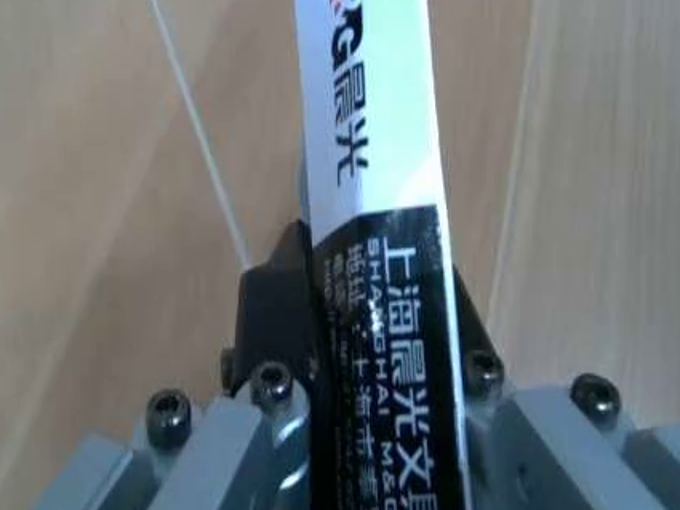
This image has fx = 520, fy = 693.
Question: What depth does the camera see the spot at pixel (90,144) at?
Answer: approximately 8.1 inches

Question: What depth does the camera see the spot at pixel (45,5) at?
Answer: approximately 8.8 inches

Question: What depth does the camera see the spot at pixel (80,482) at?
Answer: approximately 2.9 inches

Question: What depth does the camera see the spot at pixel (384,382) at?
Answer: approximately 3.9 inches

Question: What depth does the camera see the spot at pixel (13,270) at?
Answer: approximately 7.2 inches

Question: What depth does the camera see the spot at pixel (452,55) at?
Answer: approximately 9.8 inches

